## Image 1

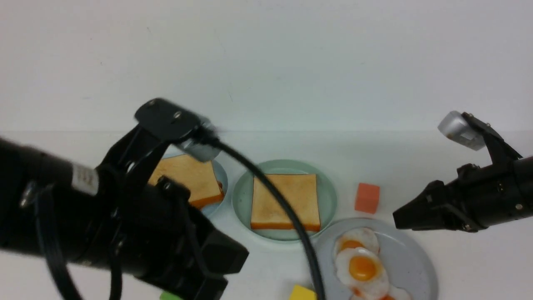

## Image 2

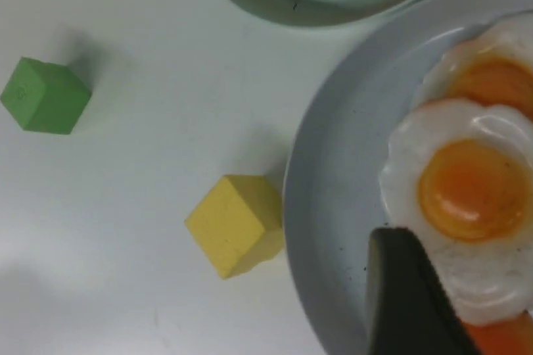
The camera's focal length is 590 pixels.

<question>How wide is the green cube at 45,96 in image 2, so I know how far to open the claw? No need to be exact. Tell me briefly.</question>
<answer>5 cm</answer>
